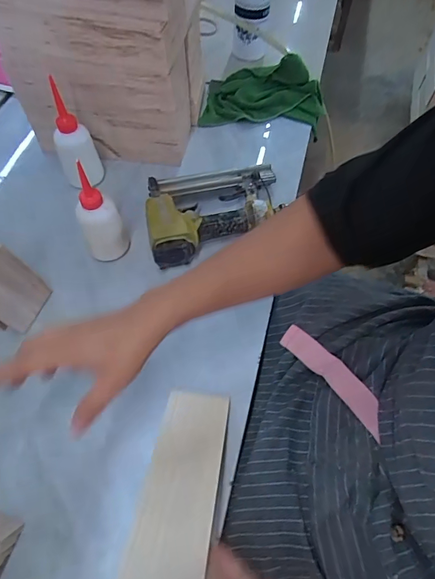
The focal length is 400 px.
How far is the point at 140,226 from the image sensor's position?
64.1 cm

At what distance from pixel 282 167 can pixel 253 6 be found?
32.3 cm

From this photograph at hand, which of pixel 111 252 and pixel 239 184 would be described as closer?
pixel 111 252

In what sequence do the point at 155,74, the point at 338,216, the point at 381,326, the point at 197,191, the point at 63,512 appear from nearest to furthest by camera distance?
the point at 338,216 < the point at 63,512 < the point at 381,326 < the point at 155,74 < the point at 197,191

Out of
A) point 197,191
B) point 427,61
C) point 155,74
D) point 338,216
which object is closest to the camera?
point 338,216

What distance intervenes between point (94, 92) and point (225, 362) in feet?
1.489

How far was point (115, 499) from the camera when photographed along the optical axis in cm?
43.6

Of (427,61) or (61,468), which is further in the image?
(427,61)

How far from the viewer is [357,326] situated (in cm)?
49.0

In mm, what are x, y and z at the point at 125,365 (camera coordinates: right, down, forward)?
(-86, 70, 373)

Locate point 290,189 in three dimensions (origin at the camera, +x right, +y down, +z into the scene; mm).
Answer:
(129, -177, 705)

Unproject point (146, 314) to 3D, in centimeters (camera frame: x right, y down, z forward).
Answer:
(-6.6, 2.3, 37.4)

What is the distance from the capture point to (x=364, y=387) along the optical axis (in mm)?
434

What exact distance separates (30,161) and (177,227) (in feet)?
1.034

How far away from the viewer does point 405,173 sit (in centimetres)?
34.6

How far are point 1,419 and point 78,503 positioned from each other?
140 millimetres

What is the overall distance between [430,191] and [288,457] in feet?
1.027

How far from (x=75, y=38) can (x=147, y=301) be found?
0.421 meters

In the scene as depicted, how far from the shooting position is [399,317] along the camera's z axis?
48.6 cm

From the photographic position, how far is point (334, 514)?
0.396 metres

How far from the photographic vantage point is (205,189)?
65.1 cm

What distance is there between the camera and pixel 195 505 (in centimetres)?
42.9
